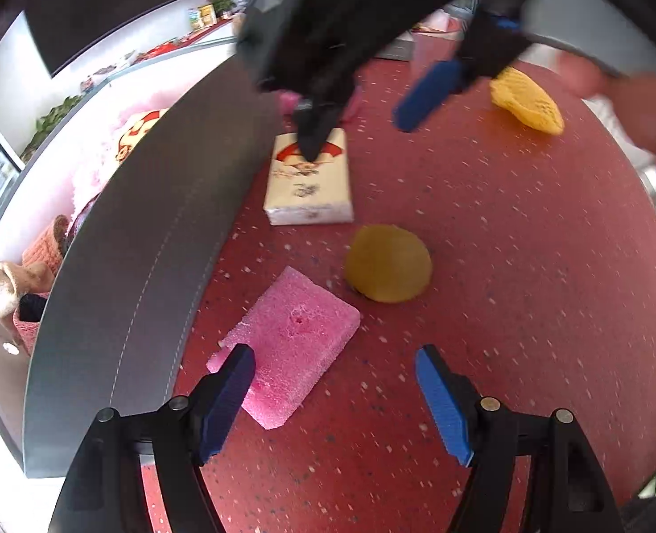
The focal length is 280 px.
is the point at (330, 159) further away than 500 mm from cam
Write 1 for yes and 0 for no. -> 0
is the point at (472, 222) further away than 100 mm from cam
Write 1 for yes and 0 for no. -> 1
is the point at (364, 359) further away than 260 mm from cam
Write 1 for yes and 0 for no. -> 0
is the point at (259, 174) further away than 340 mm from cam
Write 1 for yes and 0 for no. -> 0
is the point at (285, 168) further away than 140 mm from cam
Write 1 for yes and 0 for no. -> 1
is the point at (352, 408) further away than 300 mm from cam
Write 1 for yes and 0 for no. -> 0
